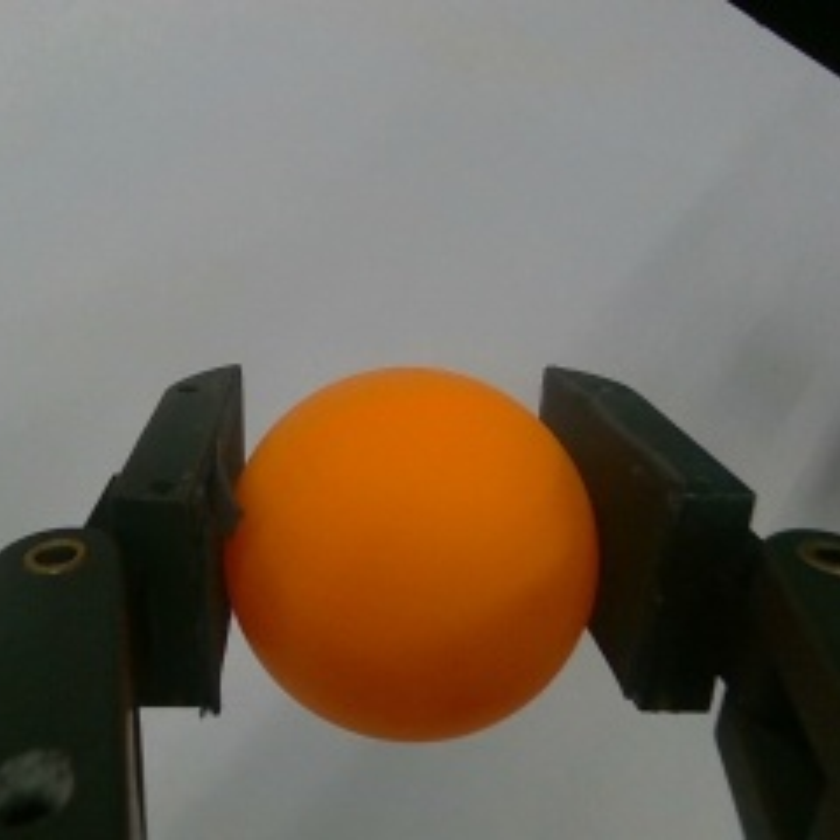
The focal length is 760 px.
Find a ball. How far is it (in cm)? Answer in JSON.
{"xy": [411, 547], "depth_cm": 7.9}
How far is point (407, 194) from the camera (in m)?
0.28
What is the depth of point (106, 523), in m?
0.08
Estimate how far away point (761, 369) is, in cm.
27.9
